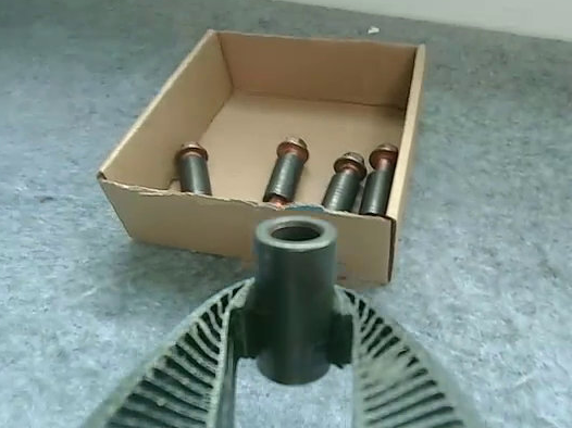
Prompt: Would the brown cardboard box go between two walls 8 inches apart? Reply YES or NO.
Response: YES.

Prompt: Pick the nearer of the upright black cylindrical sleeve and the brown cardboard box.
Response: The upright black cylindrical sleeve.

